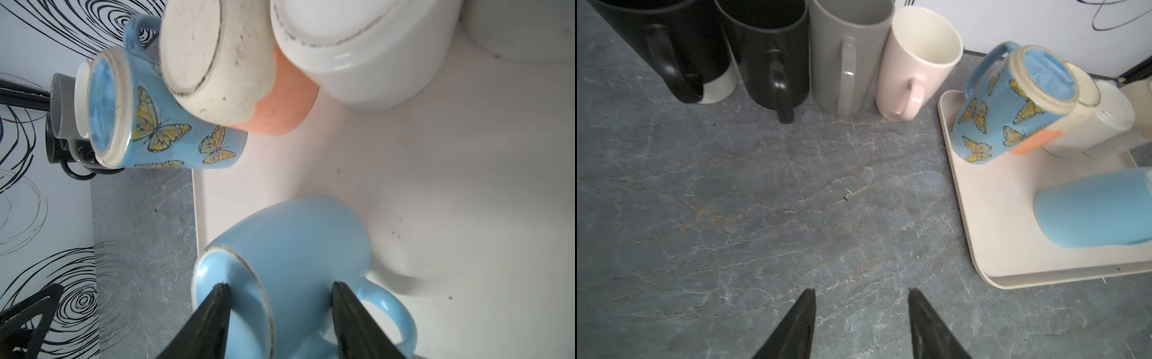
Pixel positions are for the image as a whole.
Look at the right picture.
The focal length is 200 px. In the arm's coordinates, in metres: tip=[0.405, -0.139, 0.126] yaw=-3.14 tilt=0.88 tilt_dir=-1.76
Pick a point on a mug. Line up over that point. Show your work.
Mug: pixel (1090, 211)
Going straight down, the gripper lands at: (833, 284)
Offset right in the picture ≈ 0.281 m
Offset up in the picture ≈ 0.069 m
Picture right, in the arm's axes = (cos(yaw), sin(yaw)) = (cos(-3.14), sin(-3.14)) = (-1.000, -0.002)
Picture up, in the arm's axes = (-sin(yaw), cos(yaw)) = (0.002, -1.000)
Move = offset right × picture right + offset up × picture up = 0.281 × (-1.000, -0.002) + 0.069 × (0.002, -1.000) = (-0.281, -0.070) m
New position = tip + move = (0.405, -0.139) + (-0.281, -0.070) = (0.124, -0.209) m
Distance to move = √((-0.281)² + (-0.070)²) = 0.290 m
Lined up already (within 0.02 m)? 0.290 ≥ 0.02, so no
